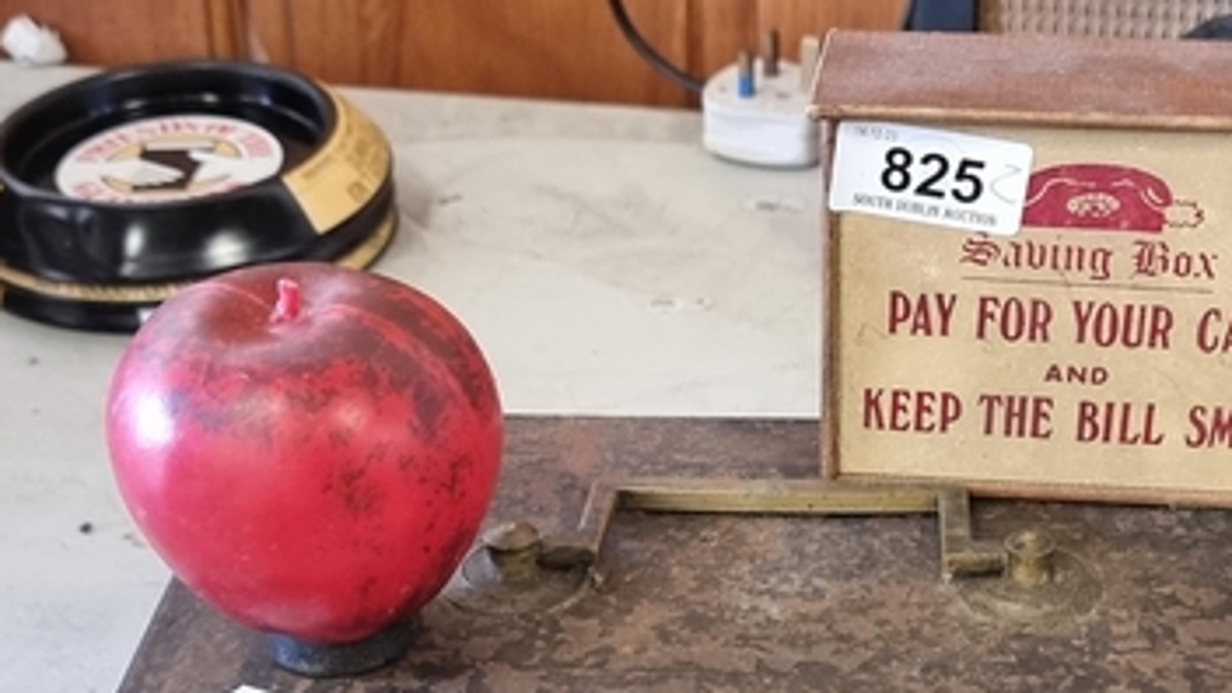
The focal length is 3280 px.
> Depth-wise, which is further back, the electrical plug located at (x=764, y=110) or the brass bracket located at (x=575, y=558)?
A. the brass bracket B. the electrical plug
B. the electrical plug
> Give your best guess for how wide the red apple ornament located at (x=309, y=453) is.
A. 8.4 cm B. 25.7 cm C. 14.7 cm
A. 8.4 cm
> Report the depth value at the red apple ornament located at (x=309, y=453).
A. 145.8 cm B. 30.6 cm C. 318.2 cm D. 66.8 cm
D. 66.8 cm
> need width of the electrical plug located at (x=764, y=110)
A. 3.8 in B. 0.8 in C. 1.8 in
C. 1.8 in
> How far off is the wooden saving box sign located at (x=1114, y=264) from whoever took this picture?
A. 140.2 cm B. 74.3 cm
B. 74.3 cm
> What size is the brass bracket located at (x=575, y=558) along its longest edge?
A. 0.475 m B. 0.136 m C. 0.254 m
B. 0.136 m
